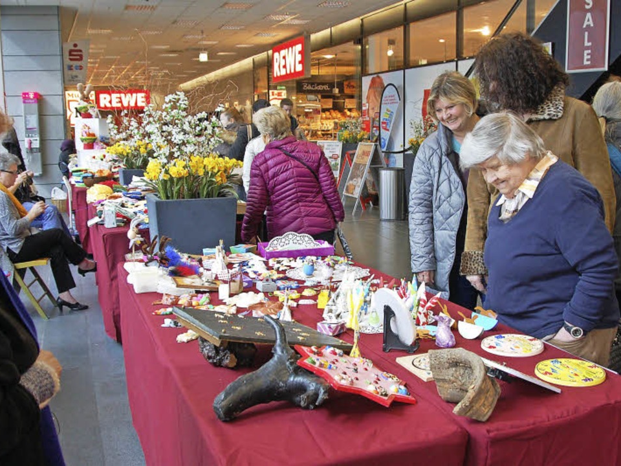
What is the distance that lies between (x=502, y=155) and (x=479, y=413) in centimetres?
85

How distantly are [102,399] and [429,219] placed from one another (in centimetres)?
187

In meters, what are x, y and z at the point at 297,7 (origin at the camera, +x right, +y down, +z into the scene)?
(-0.23, -4.12, 11.69)

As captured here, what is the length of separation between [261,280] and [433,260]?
32.2 inches

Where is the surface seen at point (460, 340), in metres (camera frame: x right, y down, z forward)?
(0.41, 0.29, 1.75)

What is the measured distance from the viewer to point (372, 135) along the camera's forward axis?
12.6m

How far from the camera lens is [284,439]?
3.94 ft

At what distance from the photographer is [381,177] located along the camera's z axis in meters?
9.18

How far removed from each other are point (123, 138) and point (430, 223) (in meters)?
3.91

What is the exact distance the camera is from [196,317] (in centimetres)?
156

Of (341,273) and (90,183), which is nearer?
(341,273)

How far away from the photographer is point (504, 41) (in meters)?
2.32

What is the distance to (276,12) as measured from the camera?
12230mm

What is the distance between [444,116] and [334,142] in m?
9.15

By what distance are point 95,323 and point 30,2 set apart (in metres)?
8.74

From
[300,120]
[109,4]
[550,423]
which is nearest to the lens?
[550,423]

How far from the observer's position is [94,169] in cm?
692

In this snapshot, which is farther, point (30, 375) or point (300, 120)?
point (300, 120)

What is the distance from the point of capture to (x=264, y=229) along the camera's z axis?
4571 millimetres

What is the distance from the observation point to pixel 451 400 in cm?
133

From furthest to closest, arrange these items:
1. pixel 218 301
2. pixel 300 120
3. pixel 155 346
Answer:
1. pixel 300 120
2. pixel 218 301
3. pixel 155 346

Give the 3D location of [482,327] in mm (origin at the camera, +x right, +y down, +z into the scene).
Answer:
(482, 263, 1773)

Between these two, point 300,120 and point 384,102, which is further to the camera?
point 300,120
